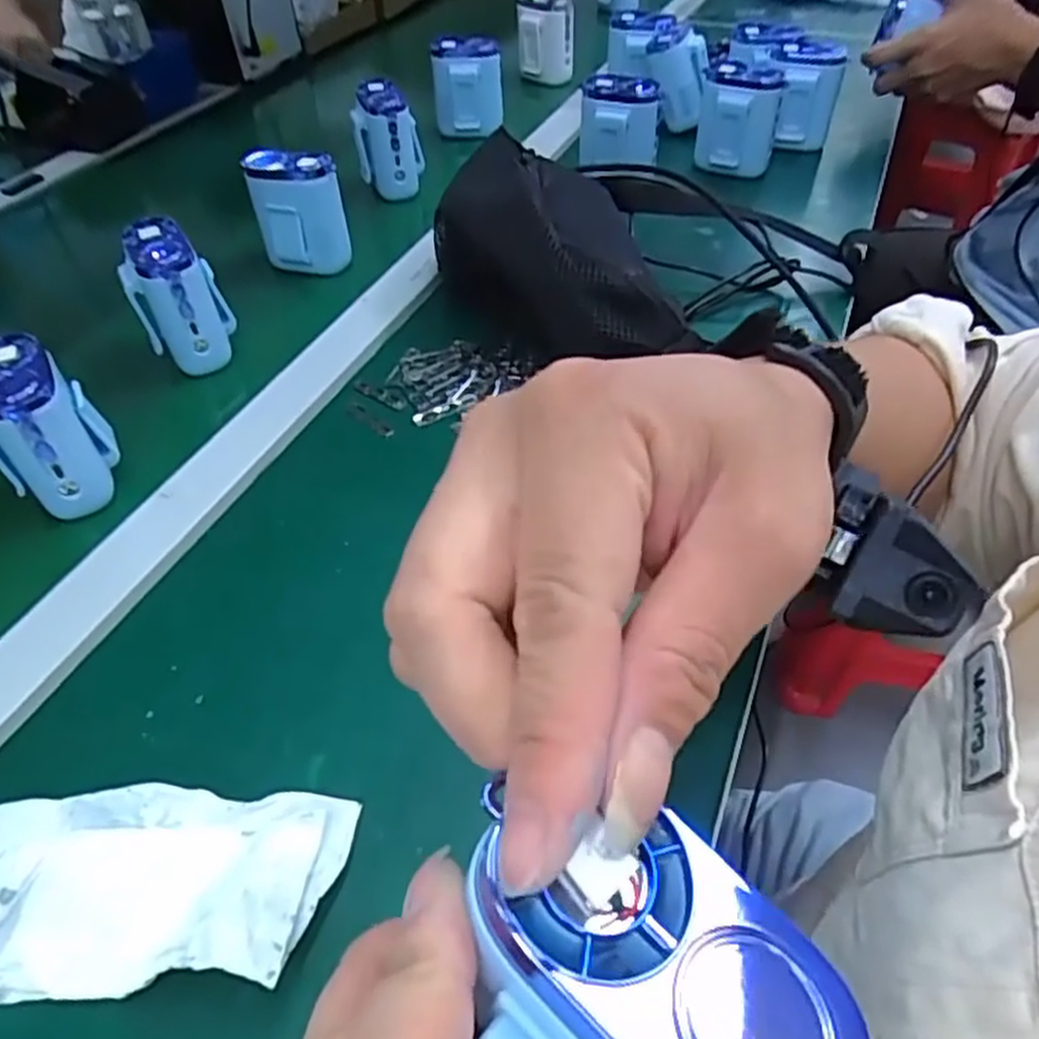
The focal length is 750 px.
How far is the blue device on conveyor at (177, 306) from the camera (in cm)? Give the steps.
Edge pixels: (137, 221), (213, 372)
Actual size ≈ 11.4 cm
Size in pixels = sqrt((213 - 137)^2 + (372 - 221)^2) = 169 px
Distance = focal length * actual size / size in pixels = 750 * 11.4 / 169 = 50.6 cm
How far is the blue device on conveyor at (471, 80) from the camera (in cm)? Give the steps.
Edge pixels: (467, 36), (467, 138)
Actual size ≈ 10.4 cm
Size in pixels = 138 - 36 = 102 px
Distance = focal length * actual size / size in pixels = 750 * 10.4 / 102 = 76.5 cm
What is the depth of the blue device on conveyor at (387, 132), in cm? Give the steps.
Edge pixels: (375, 77), (399, 201)
Actual size ≈ 11.4 cm
Size in pixels = sqrt((399 - 375)^2 + (201 - 77)^2) = 126 px
Distance = focal length * actual size / size in pixels = 750 * 11.4 / 126 = 67.9 cm
